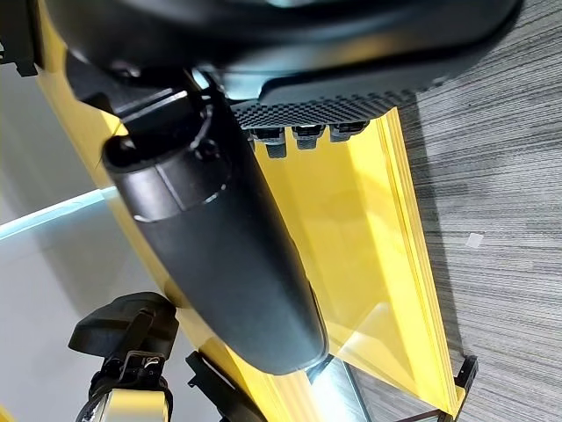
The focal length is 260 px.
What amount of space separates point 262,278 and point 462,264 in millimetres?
803

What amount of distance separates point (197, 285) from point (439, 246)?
31.52 inches

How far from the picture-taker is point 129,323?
1.189 ft

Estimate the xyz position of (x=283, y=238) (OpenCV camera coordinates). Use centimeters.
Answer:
(0.1, 0.6, 7.9)

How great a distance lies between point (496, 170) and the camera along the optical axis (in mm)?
559

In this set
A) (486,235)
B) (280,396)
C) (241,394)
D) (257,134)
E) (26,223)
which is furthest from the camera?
(26,223)

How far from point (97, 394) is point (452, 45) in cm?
36.0

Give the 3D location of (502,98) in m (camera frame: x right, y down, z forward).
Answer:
(0.422, -0.224, 0.499)

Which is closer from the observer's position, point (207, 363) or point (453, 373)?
point (207, 363)

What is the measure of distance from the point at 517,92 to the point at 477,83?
6.9 cm

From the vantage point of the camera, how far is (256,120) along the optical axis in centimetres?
8.2

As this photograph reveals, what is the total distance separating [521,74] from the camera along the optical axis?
0.47 metres

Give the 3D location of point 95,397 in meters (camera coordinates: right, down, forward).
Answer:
(-0.178, 0.174, 0.255)

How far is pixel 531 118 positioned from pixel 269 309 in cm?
65.0

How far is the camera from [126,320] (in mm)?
370

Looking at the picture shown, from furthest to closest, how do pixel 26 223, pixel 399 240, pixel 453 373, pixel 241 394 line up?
pixel 453 373 > pixel 26 223 > pixel 399 240 > pixel 241 394

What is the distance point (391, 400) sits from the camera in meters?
1.20

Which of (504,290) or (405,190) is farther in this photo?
(504,290)

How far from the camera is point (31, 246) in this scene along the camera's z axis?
2.484 ft

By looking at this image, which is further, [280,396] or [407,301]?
[407,301]

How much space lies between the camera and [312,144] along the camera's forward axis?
6.14 inches

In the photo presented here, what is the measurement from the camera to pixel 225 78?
0.06 m

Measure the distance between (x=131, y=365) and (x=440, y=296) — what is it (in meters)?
0.82
